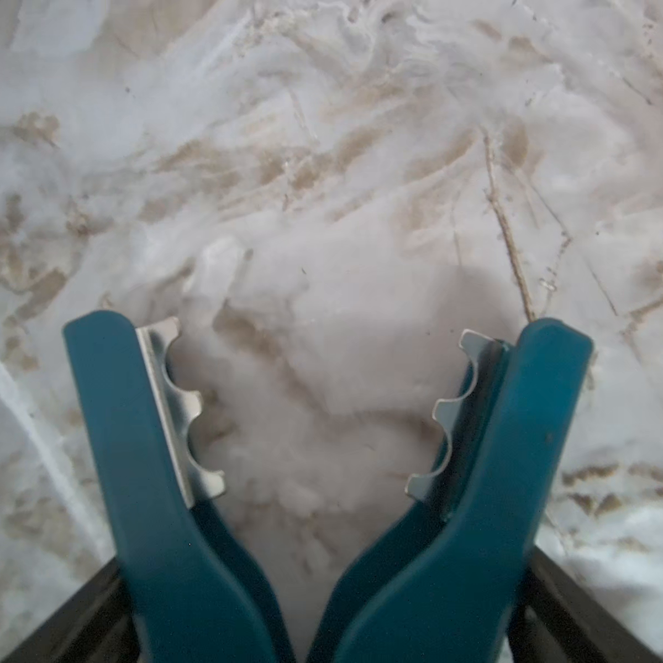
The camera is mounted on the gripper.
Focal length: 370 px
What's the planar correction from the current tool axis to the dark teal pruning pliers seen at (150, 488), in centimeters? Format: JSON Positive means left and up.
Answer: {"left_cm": 3.4, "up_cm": 3.0}
